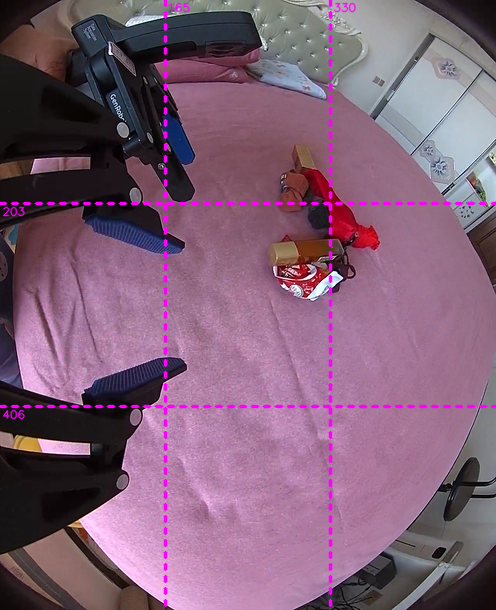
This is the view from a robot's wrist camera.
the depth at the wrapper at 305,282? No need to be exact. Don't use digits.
Thirty-two centimetres
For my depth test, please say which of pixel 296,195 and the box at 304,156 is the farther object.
The box at 304,156
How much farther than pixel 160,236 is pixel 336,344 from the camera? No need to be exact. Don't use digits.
Twenty-four centimetres
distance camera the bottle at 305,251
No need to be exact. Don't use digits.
Thirty-two centimetres
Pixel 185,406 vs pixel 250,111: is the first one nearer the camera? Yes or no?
Yes
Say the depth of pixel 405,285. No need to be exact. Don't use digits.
Forty-four centimetres
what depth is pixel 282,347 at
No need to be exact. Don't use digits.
Thirty-one centimetres
